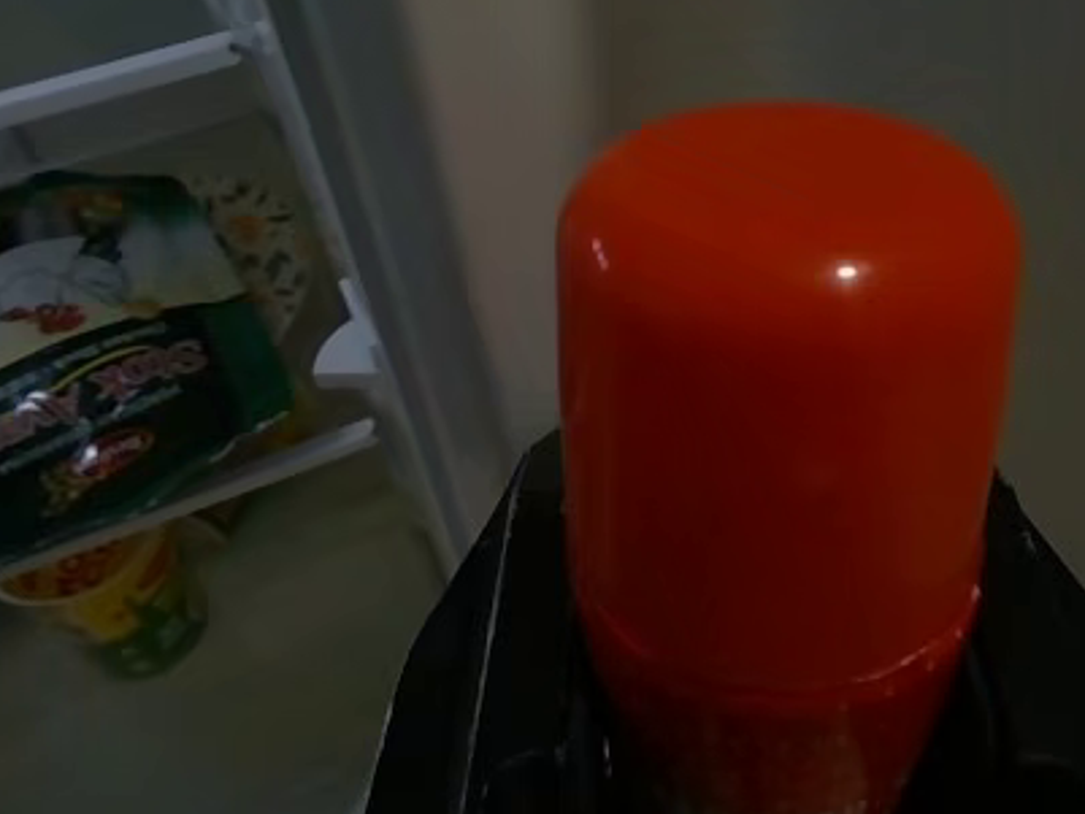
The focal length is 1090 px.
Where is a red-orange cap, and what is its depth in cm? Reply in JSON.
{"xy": [788, 274], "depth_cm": 5.6}
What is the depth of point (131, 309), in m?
0.52
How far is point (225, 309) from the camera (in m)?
0.53
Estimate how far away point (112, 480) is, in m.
0.47
